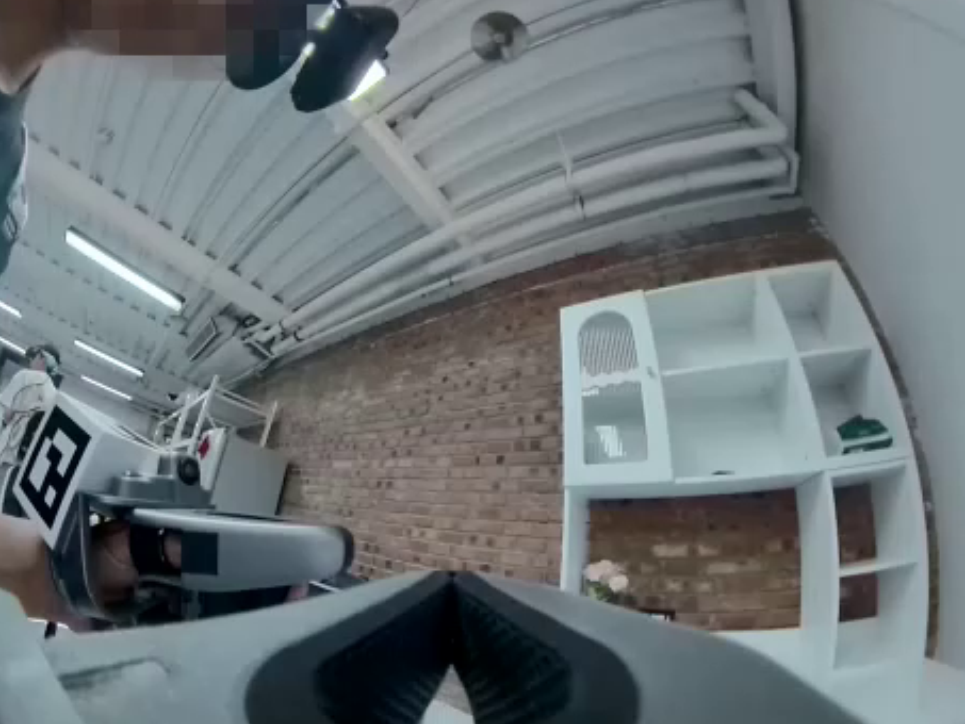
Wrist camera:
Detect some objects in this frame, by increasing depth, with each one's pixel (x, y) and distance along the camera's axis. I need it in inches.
- white cabinet: [614, 405], 37.2 in
- white cabinet: [727, 320], 40.6 in

